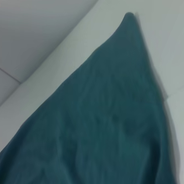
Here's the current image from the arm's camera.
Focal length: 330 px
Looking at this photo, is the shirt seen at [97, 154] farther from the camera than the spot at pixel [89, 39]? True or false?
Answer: false
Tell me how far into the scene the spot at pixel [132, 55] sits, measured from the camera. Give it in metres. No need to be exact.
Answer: 0.54 m
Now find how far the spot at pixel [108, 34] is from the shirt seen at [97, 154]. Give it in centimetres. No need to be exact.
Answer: 33 cm
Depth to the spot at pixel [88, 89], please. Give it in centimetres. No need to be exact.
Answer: 60 cm
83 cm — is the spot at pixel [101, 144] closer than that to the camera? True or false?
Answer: true
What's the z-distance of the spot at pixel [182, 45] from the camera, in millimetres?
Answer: 440 mm
